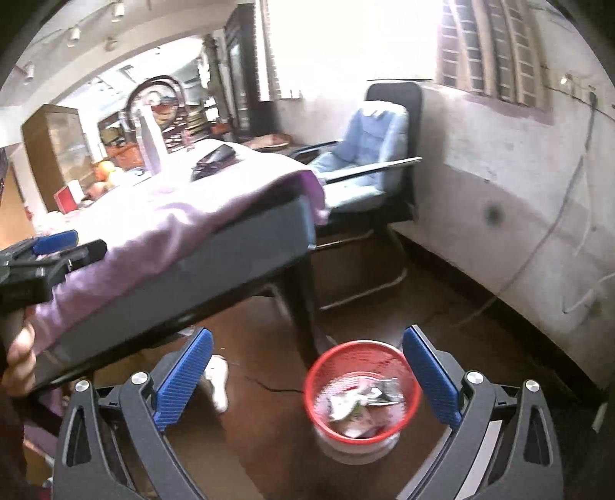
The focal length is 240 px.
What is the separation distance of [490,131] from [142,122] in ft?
3.391

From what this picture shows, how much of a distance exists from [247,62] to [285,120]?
62.1 centimetres

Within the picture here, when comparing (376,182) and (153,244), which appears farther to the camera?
(376,182)

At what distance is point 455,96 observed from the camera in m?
0.549

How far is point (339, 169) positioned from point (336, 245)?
468 mm

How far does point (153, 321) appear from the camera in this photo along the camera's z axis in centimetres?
24.8

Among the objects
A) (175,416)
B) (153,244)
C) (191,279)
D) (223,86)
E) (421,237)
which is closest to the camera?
(175,416)

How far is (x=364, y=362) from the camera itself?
462 mm

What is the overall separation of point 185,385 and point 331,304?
98.6 cm

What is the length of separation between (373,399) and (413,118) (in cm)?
80.2

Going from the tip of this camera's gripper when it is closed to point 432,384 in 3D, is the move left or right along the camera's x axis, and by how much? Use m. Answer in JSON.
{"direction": "right", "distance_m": 0.048}

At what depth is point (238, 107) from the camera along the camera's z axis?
6.252 feet

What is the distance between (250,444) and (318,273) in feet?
2.906

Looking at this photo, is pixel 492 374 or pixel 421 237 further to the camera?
pixel 421 237

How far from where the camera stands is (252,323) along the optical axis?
1066mm

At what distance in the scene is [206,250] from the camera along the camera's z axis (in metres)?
0.250

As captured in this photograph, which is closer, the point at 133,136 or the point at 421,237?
the point at 133,136

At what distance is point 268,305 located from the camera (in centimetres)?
113.4

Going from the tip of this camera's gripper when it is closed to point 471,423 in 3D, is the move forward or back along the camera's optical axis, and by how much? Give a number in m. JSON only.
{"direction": "back", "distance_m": 0.085}

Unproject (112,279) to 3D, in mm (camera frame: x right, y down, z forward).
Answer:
(-216, 19, 191)

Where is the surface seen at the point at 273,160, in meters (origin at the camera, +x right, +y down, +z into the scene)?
(-0.045, -0.126, 0.275)

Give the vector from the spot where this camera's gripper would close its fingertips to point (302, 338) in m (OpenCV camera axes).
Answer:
(-0.017, 0.131, 0.370)

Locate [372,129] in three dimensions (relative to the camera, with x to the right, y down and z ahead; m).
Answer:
(0.244, -0.522, 0.806)

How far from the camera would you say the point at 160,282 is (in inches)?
9.00

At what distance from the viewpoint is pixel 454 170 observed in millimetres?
739

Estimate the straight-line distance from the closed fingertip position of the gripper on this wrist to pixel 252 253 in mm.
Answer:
179

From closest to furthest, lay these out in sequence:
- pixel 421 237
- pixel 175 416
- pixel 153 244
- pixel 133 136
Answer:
pixel 175 416 → pixel 153 244 → pixel 133 136 → pixel 421 237
